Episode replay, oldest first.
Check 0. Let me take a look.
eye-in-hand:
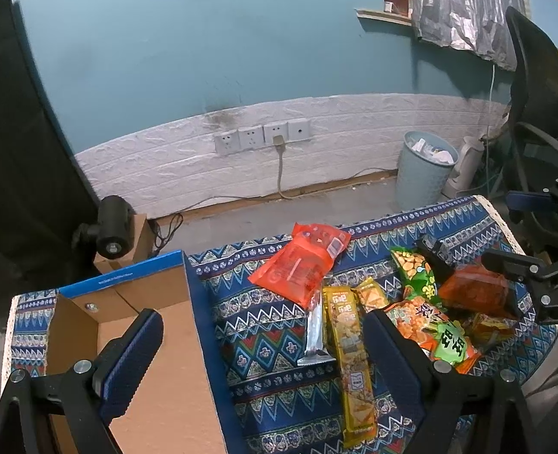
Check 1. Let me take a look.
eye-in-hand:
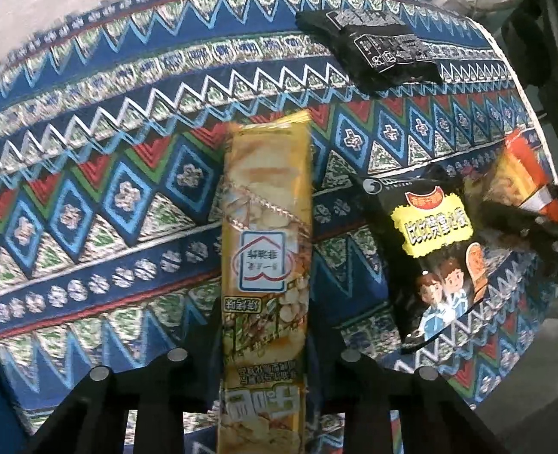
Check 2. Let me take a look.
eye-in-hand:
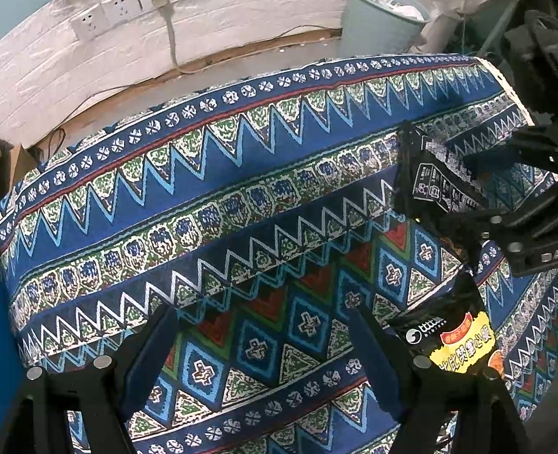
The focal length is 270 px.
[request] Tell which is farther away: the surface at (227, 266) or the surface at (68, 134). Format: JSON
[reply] {"estimate": "surface at (68, 134)"}
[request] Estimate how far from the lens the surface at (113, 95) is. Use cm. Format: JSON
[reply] {"estimate_cm": 59.4}
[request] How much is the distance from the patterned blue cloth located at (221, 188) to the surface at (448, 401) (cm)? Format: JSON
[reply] {"estimate_cm": 16.8}
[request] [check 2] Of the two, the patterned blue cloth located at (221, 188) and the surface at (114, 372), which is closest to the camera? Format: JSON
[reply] {"estimate": "surface at (114, 372)"}
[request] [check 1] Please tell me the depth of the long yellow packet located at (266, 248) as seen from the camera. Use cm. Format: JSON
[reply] {"estimate_cm": 9.3}
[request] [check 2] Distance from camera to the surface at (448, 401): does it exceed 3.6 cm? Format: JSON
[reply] {"estimate": true}
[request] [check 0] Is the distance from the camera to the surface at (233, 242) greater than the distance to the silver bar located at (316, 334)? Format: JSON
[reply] {"estimate": true}
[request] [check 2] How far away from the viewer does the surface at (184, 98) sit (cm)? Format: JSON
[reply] {"estimate_cm": 16.9}
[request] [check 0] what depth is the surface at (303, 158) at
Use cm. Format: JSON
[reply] {"estimate_cm": 98.3}
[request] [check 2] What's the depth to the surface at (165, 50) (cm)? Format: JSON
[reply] {"estimate_cm": 55.8}
